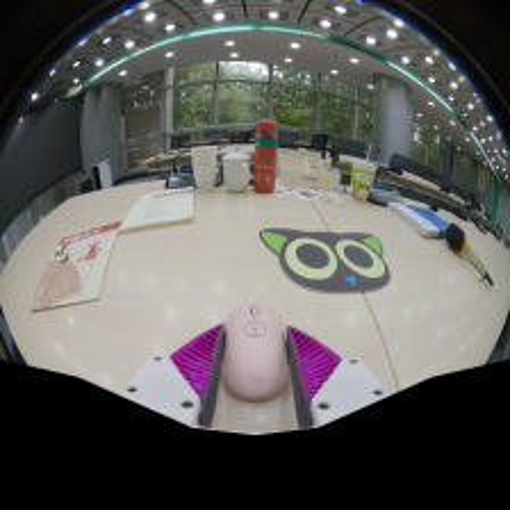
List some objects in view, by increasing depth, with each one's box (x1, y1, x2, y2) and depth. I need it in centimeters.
1. cat face mouse pad: [260, 228, 389, 291], 30.6 cm
2. white paper booklet: [121, 187, 194, 232], 46.0 cm
3. red bottle: [253, 118, 278, 194], 46.8 cm
4. white paper cup: [191, 146, 216, 166], 49.4 cm
5. green snack container: [351, 162, 376, 200], 51.1 cm
6. white ceramic mug: [223, 153, 250, 194], 51.4 cm
7. white paper cup: [194, 162, 216, 194], 53.0 cm
8. white paper booklet: [278, 187, 346, 205], 59.0 cm
9. beige storage box: [278, 150, 339, 191], 65.8 cm

